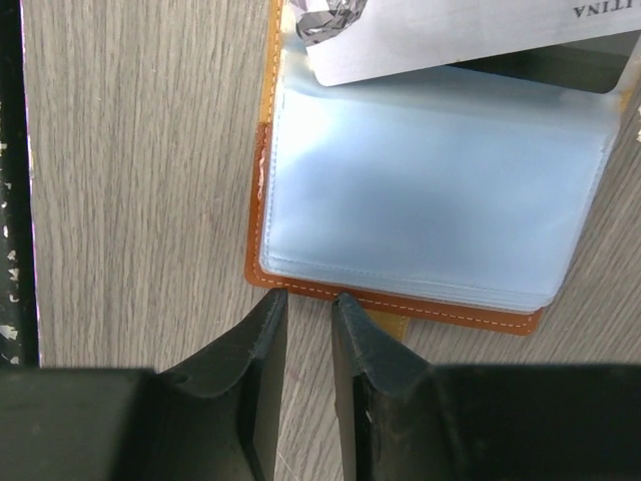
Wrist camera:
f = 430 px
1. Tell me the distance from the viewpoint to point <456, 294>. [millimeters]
136 mm
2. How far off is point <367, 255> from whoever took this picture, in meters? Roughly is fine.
0.13 m
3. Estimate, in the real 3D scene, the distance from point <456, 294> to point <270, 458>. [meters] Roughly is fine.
0.07 m
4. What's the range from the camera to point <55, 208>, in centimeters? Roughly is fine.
16 cm
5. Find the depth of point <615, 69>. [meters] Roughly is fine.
0.11 m
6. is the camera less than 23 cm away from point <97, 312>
yes
